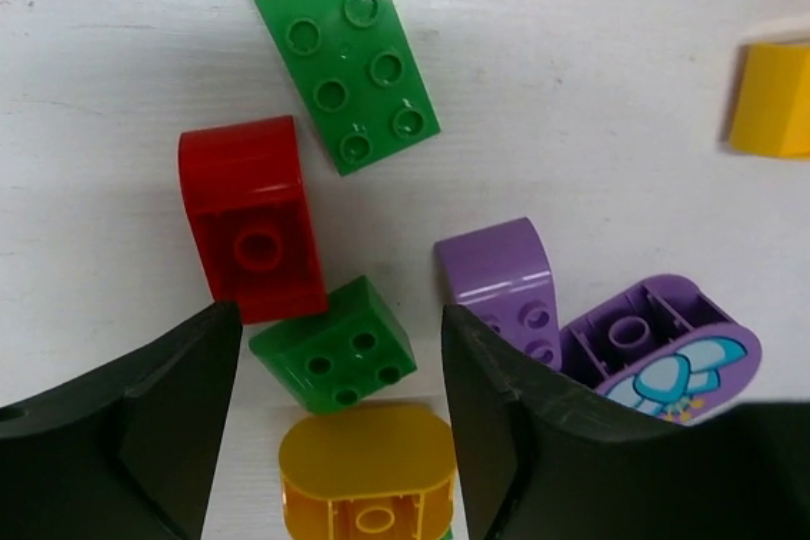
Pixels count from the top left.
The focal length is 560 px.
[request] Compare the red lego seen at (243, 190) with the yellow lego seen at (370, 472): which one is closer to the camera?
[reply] The red lego.
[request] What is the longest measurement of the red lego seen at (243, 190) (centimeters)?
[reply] 5.8cm.
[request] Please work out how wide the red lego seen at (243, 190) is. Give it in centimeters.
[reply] 3.1cm.
